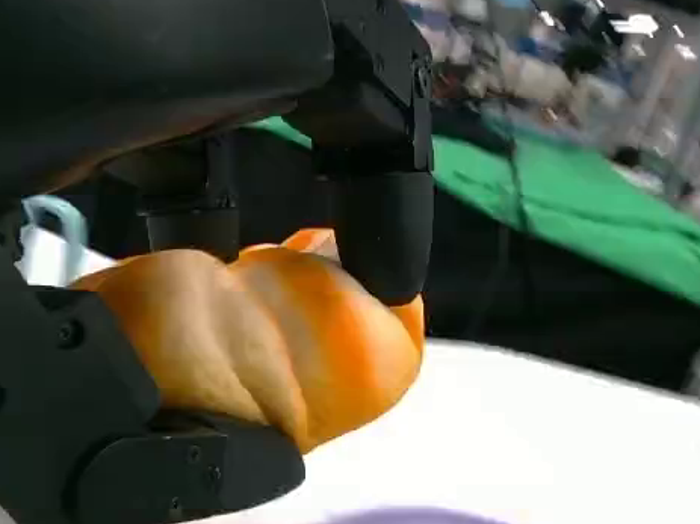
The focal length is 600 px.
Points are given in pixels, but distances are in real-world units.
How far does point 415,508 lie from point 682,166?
1147 mm

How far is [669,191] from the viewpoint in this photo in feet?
3.91

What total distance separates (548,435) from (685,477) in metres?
0.10

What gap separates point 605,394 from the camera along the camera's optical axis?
481 millimetres

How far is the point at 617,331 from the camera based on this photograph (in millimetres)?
675

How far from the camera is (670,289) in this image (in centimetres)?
64.9

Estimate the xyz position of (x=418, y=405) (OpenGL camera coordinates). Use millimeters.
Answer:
(44, -93, -390)

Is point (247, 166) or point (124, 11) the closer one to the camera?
point (124, 11)

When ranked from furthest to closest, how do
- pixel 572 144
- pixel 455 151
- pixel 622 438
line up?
pixel 572 144 → pixel 455 151 → pixel 622 438

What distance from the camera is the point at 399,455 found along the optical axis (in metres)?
0.34

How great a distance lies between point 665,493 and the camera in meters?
0.38

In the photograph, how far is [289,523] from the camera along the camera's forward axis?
26.9 cm

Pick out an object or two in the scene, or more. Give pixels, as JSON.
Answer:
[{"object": "bread", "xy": [262, 351]}]

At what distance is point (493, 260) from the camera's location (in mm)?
658

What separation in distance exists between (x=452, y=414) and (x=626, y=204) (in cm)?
53.5

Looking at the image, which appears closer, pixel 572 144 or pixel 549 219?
pixel 549 219

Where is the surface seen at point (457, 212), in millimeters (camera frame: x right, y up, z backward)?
(115, 54, -645)

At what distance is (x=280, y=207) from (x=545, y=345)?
338 millimetres
